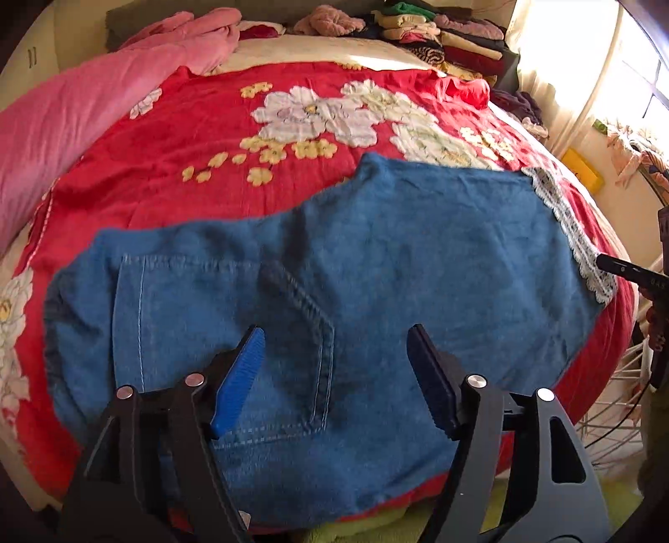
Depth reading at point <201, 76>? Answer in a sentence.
Point <201, 76> lies at roughly 401 mm from the camera.
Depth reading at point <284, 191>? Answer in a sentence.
Point <284, 191> lies at roughly 202 mm from the camera.
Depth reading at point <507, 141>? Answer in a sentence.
Point <507, 141> lies at roughly 347 mm from the camera.
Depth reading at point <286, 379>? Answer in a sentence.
Point <286, 379> lies at roughly 118 mm from the camera.
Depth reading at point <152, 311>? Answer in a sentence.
Point <152, 311> lies at roughly 102 mm from the camera.
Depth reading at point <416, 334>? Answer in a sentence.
Point <416, 334> lies at roughly 101 mm from the camera.
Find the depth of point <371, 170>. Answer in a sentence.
The camera's distance to point <371, 170> comes out to 194 mm.
